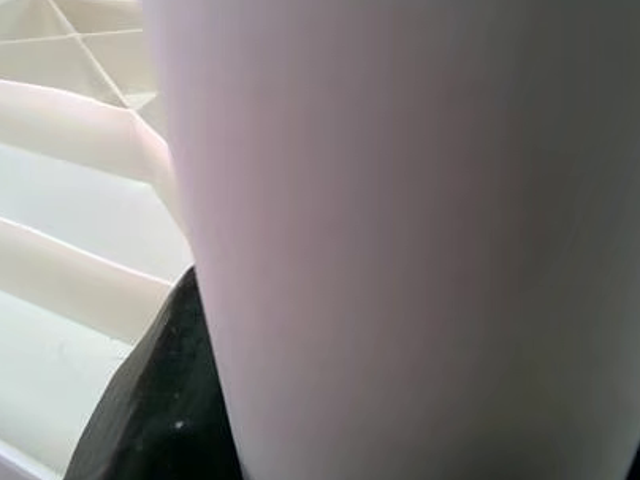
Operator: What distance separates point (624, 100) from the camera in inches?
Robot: Somewhere near 1.8 inches.
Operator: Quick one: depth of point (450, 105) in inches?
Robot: I'd estimate 1.9 inches.
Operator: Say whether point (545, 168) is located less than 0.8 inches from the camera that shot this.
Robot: No
